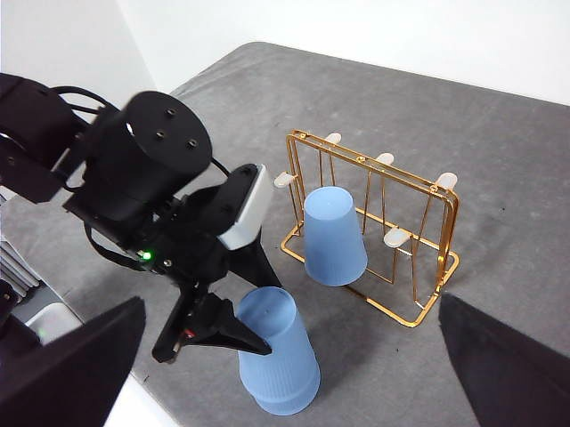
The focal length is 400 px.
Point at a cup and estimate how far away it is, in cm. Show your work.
Position in the image: (281, 380)
Edge pixels: (240, 362), (308, 340)
Size in the image = sqrt((308 - 240)^2 + (362 - 340)^2) = 71 px
Physical size ≈ 6.8 cm
Distance from the camera = focal length * physical size / size in the image = 400 * 6.8 / 71 = 38.3 cm
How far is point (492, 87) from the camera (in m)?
0.787
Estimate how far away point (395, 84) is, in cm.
85.3
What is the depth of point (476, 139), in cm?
69.5
